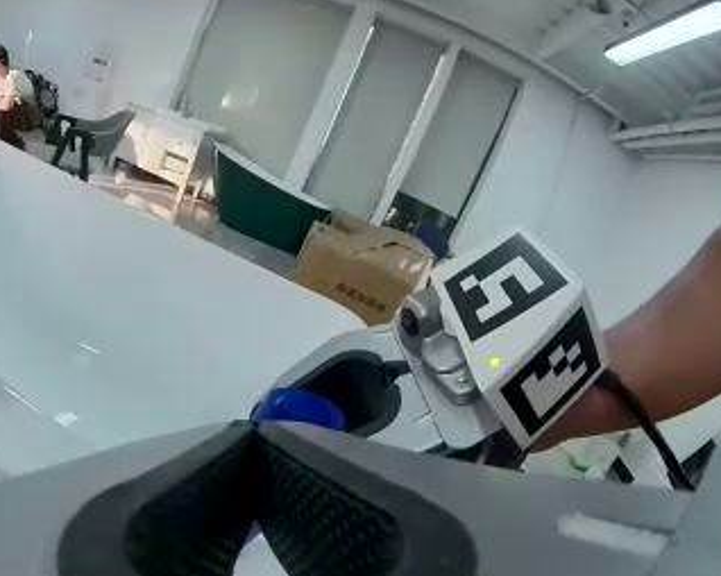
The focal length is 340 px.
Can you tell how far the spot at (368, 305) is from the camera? approximately 2.37 m
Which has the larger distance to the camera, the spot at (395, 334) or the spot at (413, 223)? the spot at (413, 223)
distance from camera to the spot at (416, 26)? approximately 3.17 m
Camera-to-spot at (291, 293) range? approximately 0.91 m
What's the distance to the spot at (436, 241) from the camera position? approximately 3.33 m
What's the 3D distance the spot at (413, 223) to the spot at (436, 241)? approximately 0.71 m
